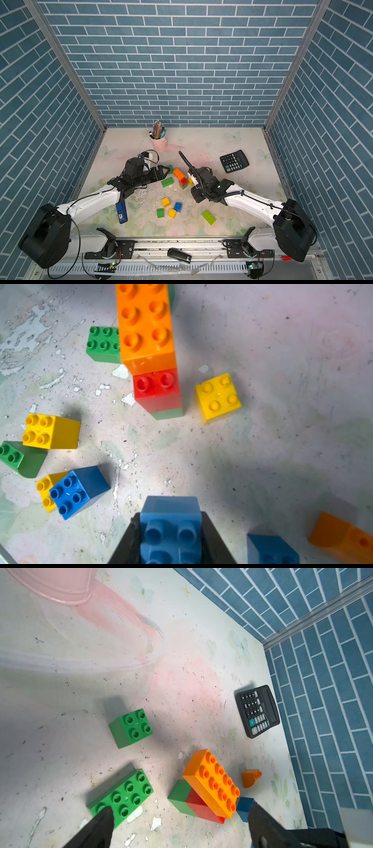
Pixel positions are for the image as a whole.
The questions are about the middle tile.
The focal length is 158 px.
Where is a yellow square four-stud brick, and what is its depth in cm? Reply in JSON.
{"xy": [217, 396], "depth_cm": 14.1}
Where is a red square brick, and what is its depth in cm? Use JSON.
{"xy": [157, 391], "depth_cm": 10.7}
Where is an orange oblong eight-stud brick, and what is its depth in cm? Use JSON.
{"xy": [146, 325], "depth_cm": 9.0}
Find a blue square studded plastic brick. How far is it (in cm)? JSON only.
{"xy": [170, 528], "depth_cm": 7.9}
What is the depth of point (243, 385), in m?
0.178
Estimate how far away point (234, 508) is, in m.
0.164
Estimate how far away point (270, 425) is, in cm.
16.9
